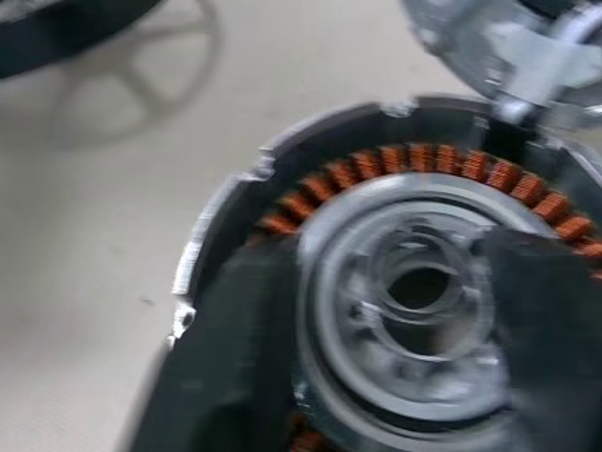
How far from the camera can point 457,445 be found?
9.0 centimetres

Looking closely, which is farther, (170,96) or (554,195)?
(170,96)

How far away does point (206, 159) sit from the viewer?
0.501ft

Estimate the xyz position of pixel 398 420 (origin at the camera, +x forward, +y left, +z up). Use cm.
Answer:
(9.3, -1.6, -3.3)

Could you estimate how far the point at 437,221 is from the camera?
108 millimetres

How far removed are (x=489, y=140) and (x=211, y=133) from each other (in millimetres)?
78

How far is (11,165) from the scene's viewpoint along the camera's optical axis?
16.2cm

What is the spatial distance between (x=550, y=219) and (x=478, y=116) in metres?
0.03

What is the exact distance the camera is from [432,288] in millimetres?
106

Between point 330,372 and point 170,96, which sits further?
point 170,96

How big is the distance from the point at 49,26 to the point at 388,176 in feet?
0.31

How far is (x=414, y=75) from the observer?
155 mm

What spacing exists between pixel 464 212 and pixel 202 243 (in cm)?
5.2

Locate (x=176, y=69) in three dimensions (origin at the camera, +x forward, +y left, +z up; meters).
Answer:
(0.171, 0.039, 0.049)

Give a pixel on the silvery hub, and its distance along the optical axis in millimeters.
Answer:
[412, 281], 106 millimeters

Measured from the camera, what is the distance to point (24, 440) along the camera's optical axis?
0.404 ft

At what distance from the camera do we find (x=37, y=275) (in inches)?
5.60

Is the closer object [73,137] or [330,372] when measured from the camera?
[330,372]
